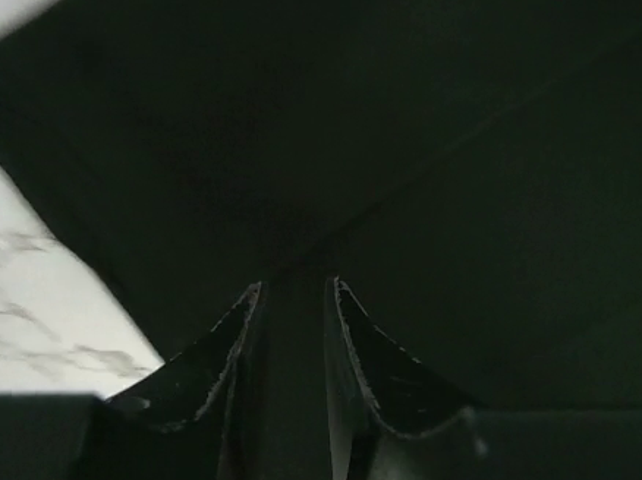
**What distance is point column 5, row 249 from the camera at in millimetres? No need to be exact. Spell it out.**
Two hundred thirty millimetres

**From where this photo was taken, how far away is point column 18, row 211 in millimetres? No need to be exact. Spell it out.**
Two hundred twenty-six millimetres

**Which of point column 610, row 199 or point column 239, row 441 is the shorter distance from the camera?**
Point column 239, row 441

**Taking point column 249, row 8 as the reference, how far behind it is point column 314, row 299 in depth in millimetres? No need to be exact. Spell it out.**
Thirty-seven millimetres

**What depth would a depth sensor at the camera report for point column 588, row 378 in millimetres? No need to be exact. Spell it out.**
Two hundred sixty-two millimetres

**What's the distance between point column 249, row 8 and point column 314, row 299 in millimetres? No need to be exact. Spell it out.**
One hundred eighteen millimetres

